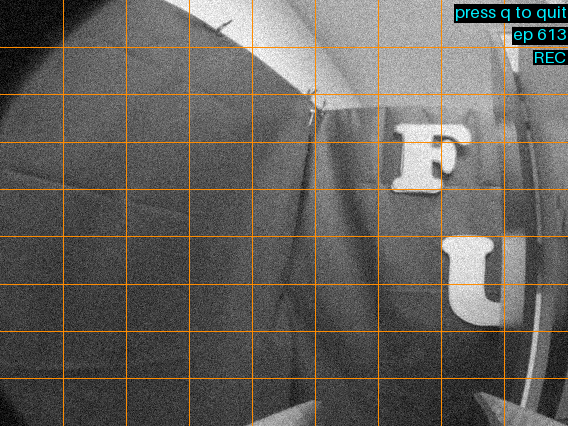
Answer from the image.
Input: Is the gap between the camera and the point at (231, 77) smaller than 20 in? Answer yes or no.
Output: No.
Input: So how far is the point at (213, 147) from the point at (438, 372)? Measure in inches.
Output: 42.1
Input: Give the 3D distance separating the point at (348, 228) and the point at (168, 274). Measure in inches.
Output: 24.1
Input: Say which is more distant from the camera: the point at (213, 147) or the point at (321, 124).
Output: point at (321, 124)
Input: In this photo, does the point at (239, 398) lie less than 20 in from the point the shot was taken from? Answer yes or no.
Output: No.
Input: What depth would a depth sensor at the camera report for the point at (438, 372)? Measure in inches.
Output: 27.4
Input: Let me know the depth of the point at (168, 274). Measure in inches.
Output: 28.3
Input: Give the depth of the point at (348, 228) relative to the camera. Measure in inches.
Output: 38.9
